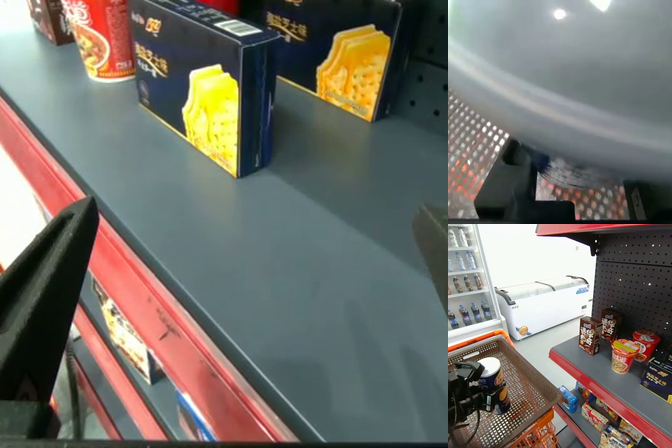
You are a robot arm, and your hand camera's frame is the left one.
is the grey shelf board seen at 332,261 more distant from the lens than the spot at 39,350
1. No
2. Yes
2.
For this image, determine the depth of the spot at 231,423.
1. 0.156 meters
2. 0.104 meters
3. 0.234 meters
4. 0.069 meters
3.
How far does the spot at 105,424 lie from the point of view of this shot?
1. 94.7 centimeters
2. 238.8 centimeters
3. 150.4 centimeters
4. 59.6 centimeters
1.
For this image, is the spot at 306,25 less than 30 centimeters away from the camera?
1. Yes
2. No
2.
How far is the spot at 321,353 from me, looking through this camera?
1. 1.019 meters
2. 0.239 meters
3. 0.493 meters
2.
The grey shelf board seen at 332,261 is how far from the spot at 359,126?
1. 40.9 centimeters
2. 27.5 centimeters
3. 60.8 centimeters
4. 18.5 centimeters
4.
